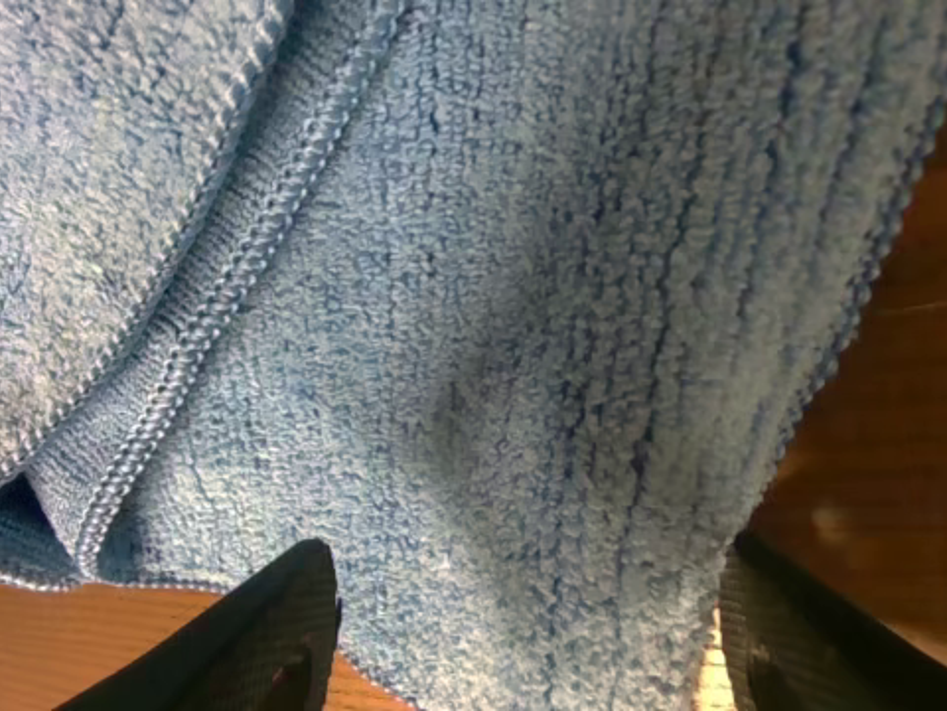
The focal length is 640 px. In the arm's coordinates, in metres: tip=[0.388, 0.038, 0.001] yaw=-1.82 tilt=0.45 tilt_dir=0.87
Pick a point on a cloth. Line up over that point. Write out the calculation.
Cloth: pixel (381, 275)
Spot straight below the gripper: (541, 556)
Offset right in the picture ≈ -0.029 m
Offset up in the picture ≈ 0.043 m
Picture right, in the arm's axes = (cos(yaw), sin(yaw)) = (cos(-1.82), sin(-1.82)) = (-0.247, -0.969)
Picture up, in the arm's axes = (-sin(yaw), cos(yaw)) = (0.969, -0.247)
Move = offset right · picture right + offset up · picture up = -0.029 · (-0.247, -0.969) + 0.043 · (0.969, -0.247) = (0.049, 0.017) m
New position = tip + move = (0.388, 0.038) + (0.049, 0.017) = (0.437, 0.055) m
Distance to move = √(0.049² + 0.017²) = 0.052 m
Lined up already (within 0.02 m)? 0.052 ≥ 0.02, so no
